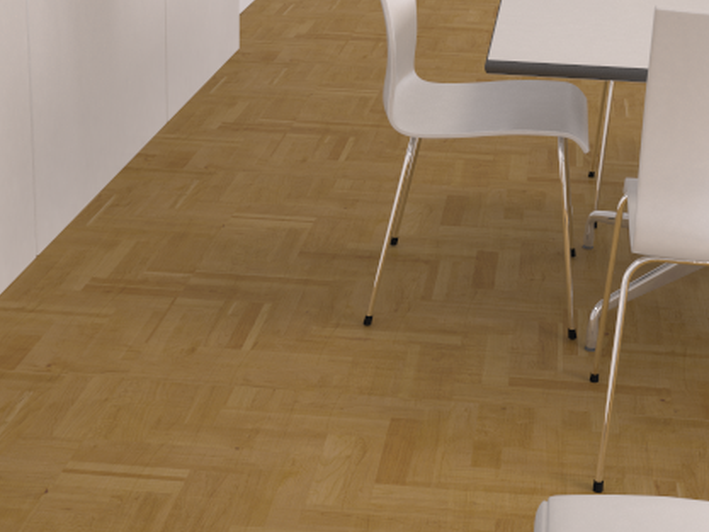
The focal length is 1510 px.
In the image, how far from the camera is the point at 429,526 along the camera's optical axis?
8.88 feet

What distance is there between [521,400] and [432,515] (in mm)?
510

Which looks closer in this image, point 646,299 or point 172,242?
point 646,299

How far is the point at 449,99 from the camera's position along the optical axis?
3.65m

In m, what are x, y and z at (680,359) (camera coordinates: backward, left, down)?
(-3.38, -0.73, 0.21)

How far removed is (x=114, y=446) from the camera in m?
2.97

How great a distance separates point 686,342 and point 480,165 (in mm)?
1396

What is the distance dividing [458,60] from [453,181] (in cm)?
161

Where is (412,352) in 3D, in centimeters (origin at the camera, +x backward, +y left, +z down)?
(-339, -13, 19)

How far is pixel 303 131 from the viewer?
504 cm

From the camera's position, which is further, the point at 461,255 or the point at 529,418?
the point at 461,255

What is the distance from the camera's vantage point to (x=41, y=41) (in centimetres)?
381

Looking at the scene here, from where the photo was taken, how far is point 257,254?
13.0 ft

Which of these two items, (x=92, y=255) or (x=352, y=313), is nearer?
(x=352, y=313)

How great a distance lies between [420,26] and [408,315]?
3.30 m

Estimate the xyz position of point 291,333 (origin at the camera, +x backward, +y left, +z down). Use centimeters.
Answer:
(-348, 14, 15)

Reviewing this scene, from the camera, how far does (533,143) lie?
4964 mm

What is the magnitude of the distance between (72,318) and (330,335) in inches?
23.7

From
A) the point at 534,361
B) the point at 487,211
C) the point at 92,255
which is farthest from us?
the point at 487,211

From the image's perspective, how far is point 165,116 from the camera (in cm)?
508

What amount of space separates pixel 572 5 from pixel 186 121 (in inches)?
77.5

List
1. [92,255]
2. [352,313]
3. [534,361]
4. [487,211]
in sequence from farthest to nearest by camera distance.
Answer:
[487,211] > [92,255] > [352,313] > [534,361]

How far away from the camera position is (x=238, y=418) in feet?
10.1
